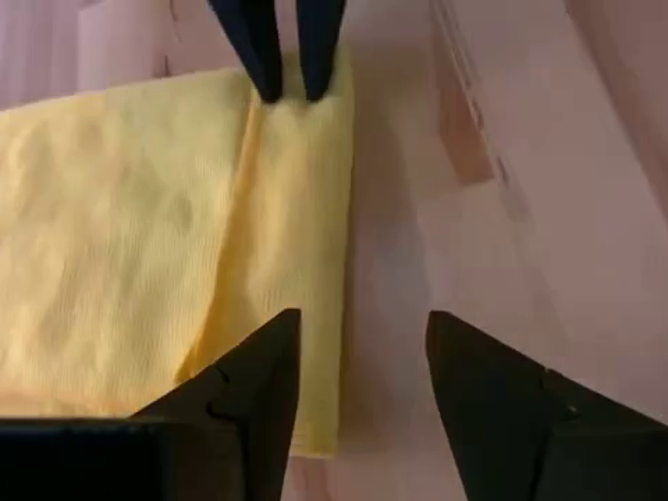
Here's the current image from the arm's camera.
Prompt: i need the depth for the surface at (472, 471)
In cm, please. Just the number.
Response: 8.2

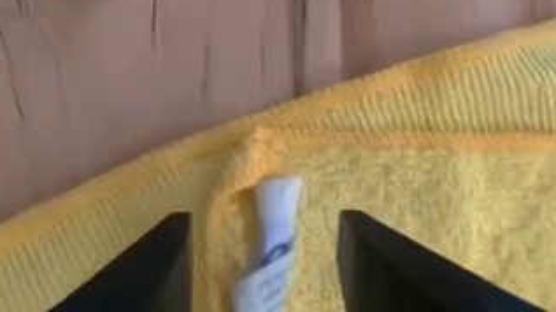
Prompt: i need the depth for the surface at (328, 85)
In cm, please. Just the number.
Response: 14.5

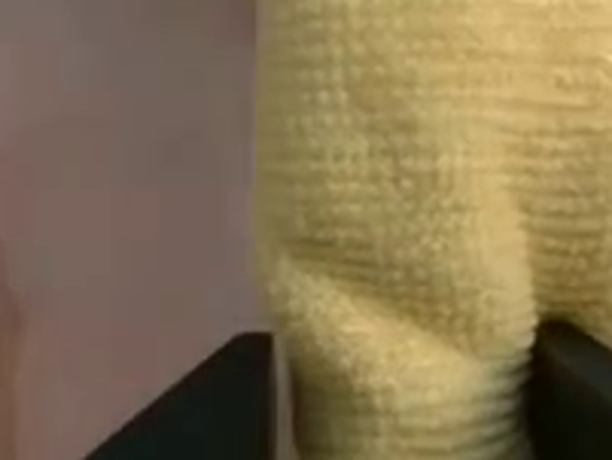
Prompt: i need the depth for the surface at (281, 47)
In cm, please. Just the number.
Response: 10.3

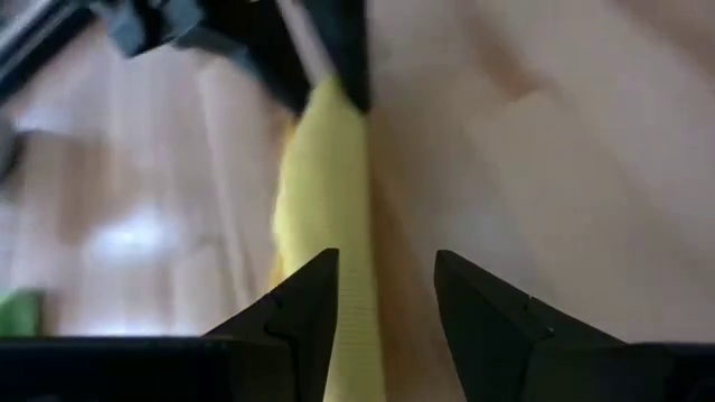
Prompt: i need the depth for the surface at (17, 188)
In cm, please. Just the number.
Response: 34.8

